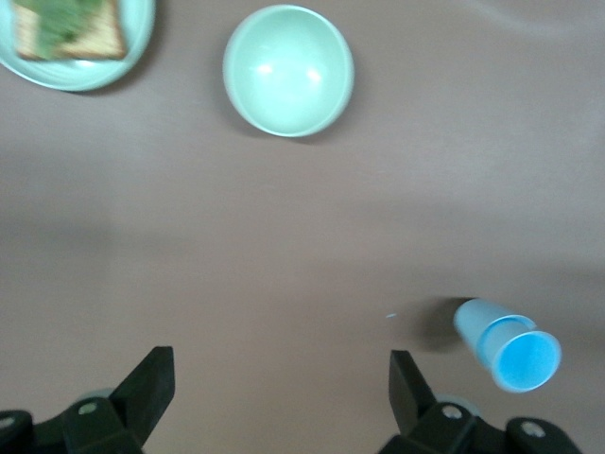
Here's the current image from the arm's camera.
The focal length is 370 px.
[request] How far is the spot at pixel [185, 195] away from the spot at pixel [435, 349]?
Options: 41 cm | 77 cm | 143 cm
[reply] 41 cm
[request] Straight-line distance, the spot at pixel [152, 440] to the spot at pixel [291, 238]?
Options: 19 cm | 37 cm
[reply] 37 cm
[request] From the camera, how far is the spot at pixel [435, 349]?
Options: 53 cm | 88 cm | 32 cm
[reply] 53 cm
[request] camera to the spot at pixel [291, 238] distance pls
Options: 73 cm | 108 cm | 49 cm | 33 cm
[reply] 49 cm
[request] what is distance of the spot at pixel [475, 267] to the camera
Options: 27 cm | 15 cm | 51 cm
[reply] 51 cm
